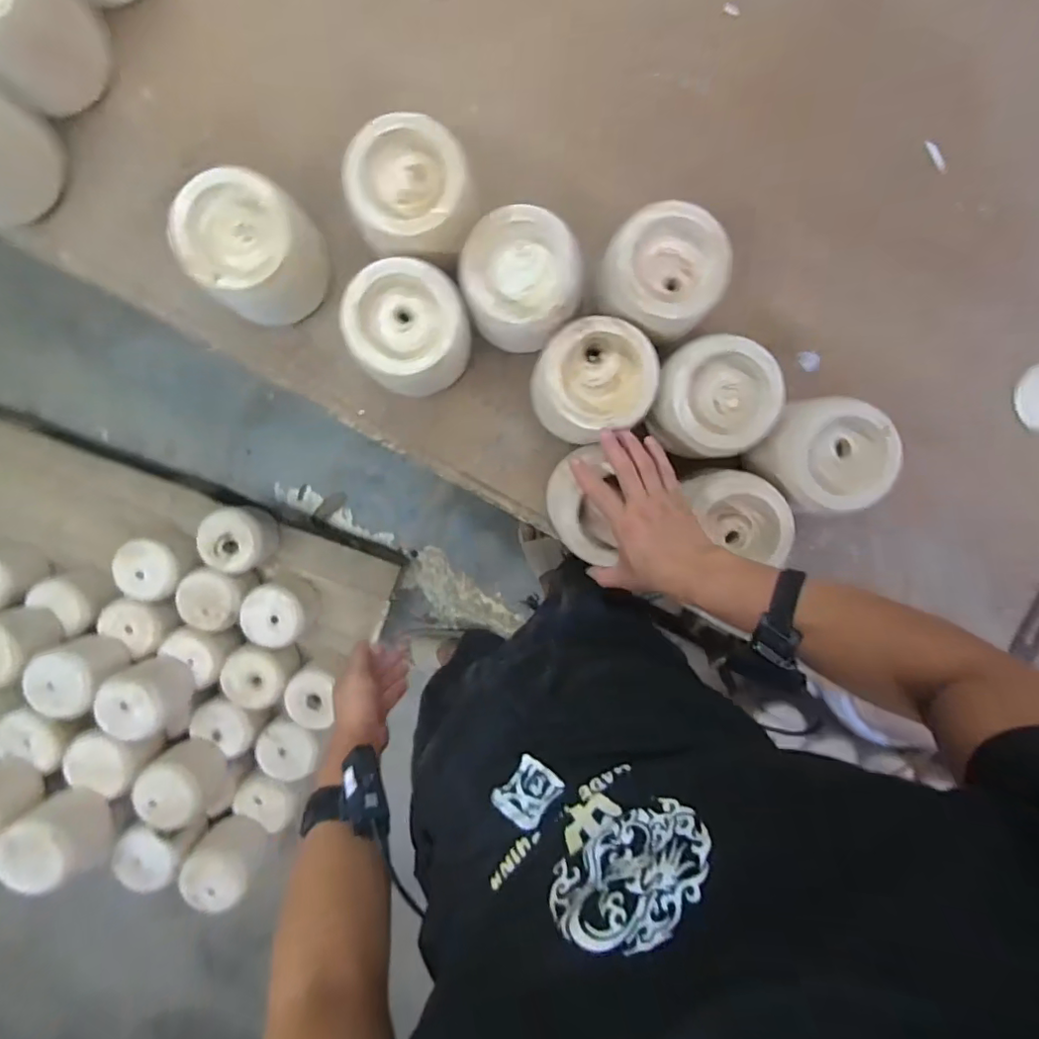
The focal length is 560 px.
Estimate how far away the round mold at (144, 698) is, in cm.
113.7
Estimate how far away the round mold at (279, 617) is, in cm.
124.1
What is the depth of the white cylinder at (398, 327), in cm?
64.6
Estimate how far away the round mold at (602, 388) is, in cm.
65.8
